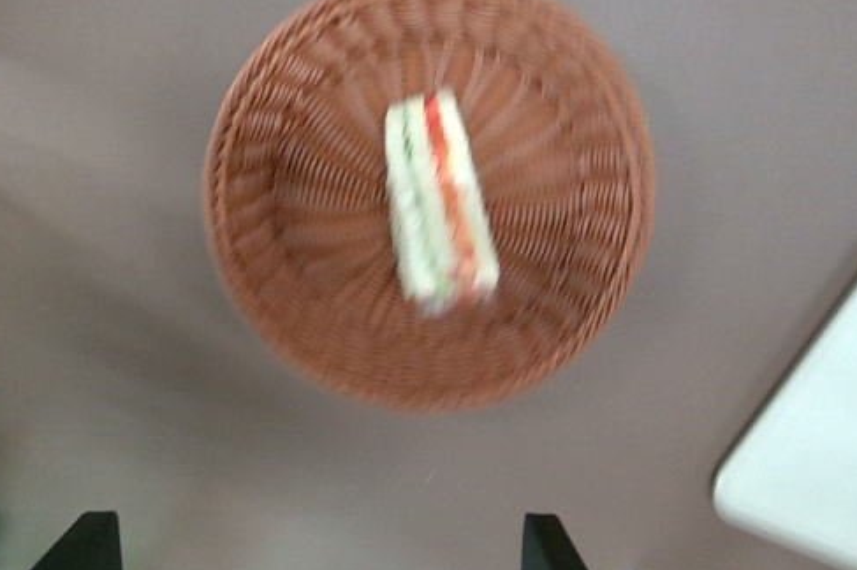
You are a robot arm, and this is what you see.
the sandwich at column 439, row 206 to the tray at column 849, row 491 straight line = 438 millimeters
width across the sandwich at column 439, row 206 = 54 millimeters
